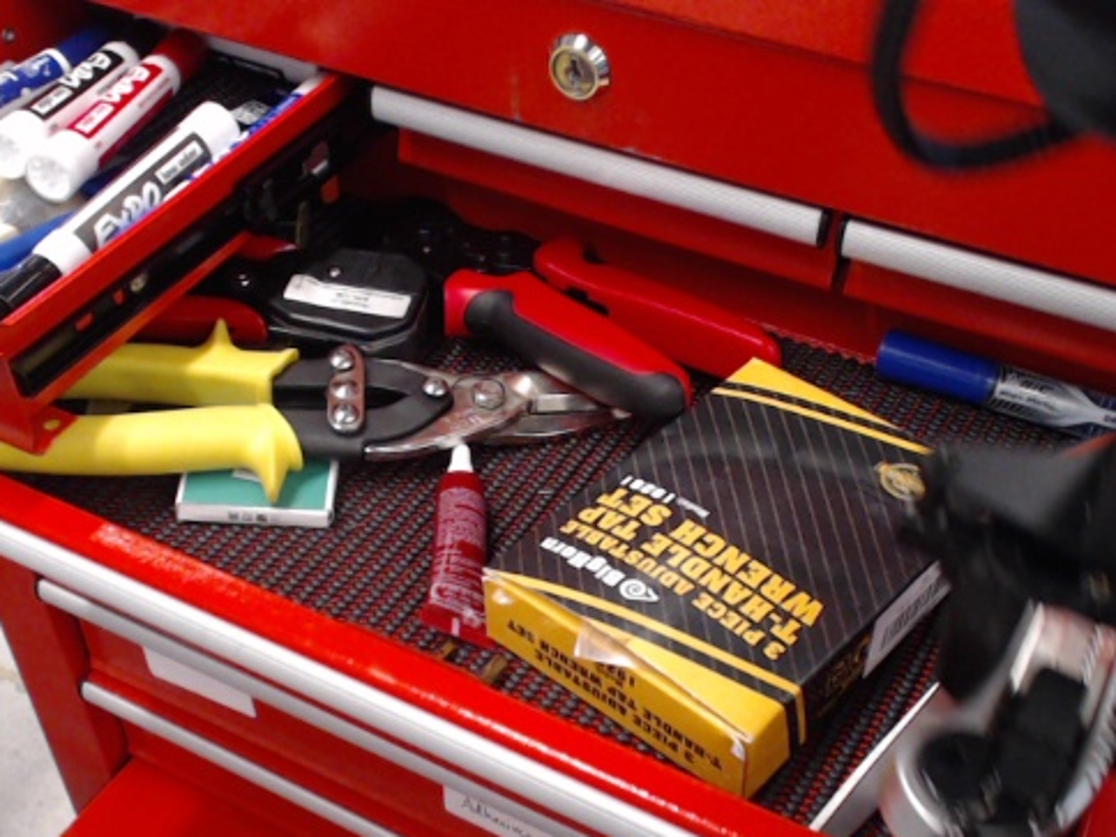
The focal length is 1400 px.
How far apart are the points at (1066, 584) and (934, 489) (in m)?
0.035
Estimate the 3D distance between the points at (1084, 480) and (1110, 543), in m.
0.020
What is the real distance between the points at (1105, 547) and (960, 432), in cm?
4.0
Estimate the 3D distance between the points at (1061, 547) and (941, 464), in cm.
3.7
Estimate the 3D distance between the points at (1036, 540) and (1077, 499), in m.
0.018
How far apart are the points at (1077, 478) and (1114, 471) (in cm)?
1.9
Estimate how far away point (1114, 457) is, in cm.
29.2
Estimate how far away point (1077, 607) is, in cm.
31.1
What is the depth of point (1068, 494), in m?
0.297
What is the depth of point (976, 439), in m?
0.305
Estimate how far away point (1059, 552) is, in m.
0.311
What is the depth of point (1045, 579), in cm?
31.0
